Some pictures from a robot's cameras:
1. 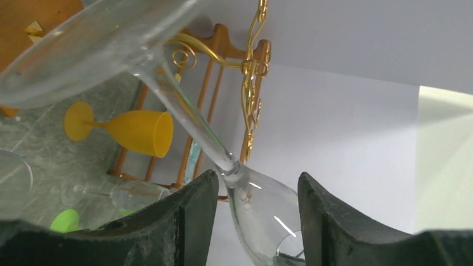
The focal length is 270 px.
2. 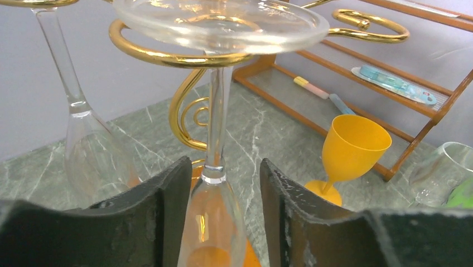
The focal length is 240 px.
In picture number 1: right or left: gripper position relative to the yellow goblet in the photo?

Right

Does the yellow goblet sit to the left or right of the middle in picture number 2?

Right

